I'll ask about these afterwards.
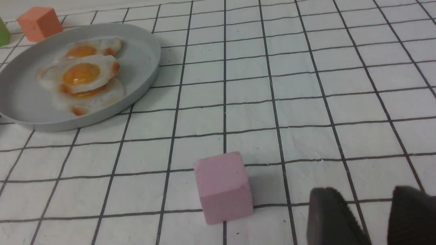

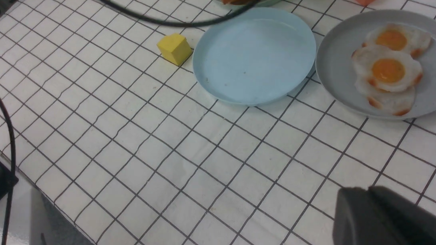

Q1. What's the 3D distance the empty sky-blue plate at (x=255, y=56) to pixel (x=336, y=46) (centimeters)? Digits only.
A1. 11.9

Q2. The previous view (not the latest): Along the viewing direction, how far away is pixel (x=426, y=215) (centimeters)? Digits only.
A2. 9.0

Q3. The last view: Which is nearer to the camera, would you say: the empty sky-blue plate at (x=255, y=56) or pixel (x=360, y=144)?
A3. pixel (x=360, y=144)

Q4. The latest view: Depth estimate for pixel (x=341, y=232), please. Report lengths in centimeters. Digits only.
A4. 9.2

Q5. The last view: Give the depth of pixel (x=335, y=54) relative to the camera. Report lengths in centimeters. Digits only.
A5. 52.6

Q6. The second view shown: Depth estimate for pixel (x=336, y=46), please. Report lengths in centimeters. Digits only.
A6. 53.2

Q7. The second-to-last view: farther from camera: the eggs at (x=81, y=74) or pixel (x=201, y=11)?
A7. pixel (x=201, y=11)

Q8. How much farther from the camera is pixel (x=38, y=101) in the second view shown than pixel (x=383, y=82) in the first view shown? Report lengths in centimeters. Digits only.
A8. 27.5

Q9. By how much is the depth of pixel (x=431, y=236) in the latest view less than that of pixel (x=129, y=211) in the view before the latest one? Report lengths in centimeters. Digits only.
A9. 19.3

